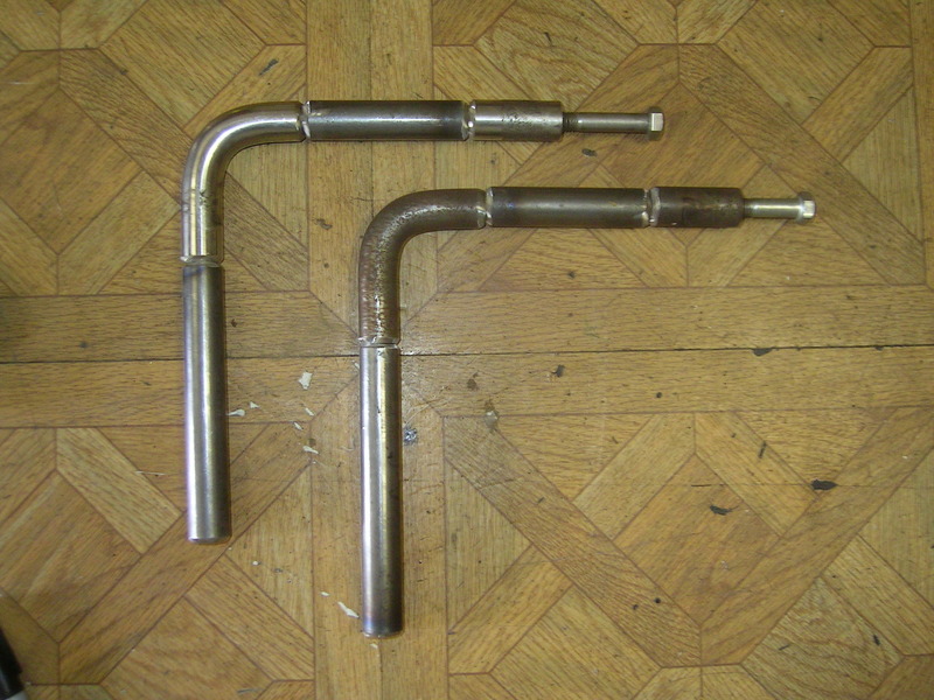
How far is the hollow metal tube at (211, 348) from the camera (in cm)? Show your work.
Edges: (192, 540), (657, 111)
Actual size ~ 39.0 cm
Apparent size = sqrt((657 - 192)**2 + (540 - 111)**2) = 633 px
Focal length ~ 970 px
Distance = focal length * actual size / apparent size = 970 * 39.0 / 633 = 59.8 cm
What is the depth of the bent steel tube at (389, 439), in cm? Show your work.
Edges: (806, 197), (368, 635)
Actual size ~ 38.3 cm
Apparent size = sqrt((806 - 368)**2 + (635 - 197)**2) = 619 px
Distance = focal length * actual size / apparent size = 970 * 38.3 / 619 = 60.0 cm
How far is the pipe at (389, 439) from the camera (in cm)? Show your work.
Edges: (806, 197), (368, 635)
Actual size ~ 38.3 cm
Apparent size = sqrt((806 - 368)**2 + (635 - 197)**2) = 619 px
Distance = focal length * actual size / apparent size = 970 * 38.3 / 619 = 60.0 cm
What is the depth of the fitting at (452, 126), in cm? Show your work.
Edges: (193, 542), (661, 111)
Actual size ~ 39.3 cm
Apparent size = sqrt((661 - 193)**2 + (542 - 111)**2) = 636 px
Distance = focal length * actual size / apparent size = 970 * 39.3 / 636 = 59.9 cm
